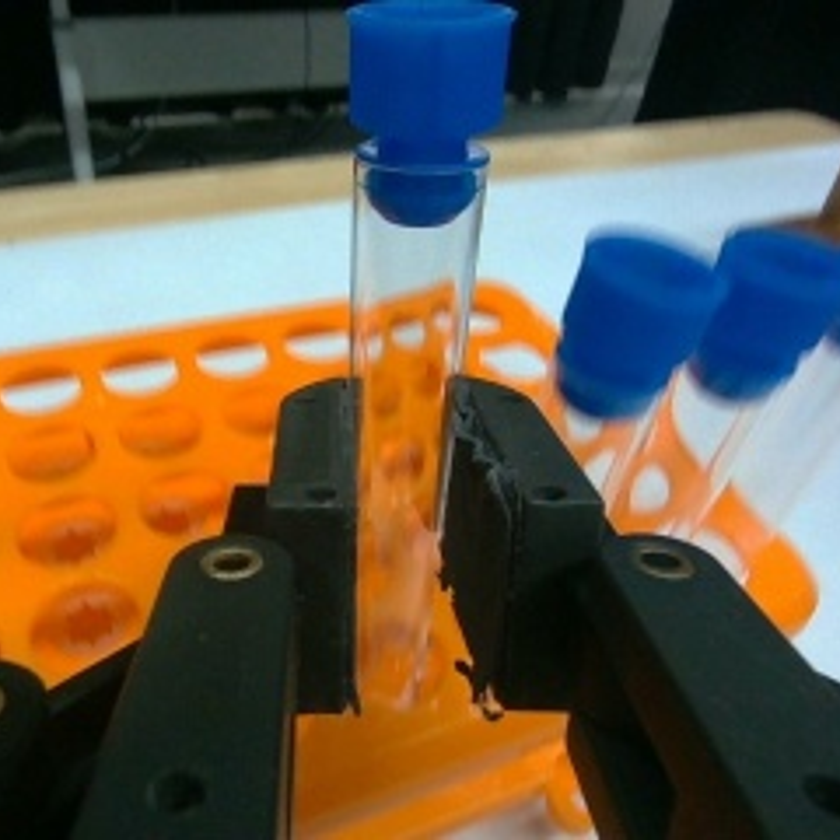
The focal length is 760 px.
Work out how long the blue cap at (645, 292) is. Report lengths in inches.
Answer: 0.9
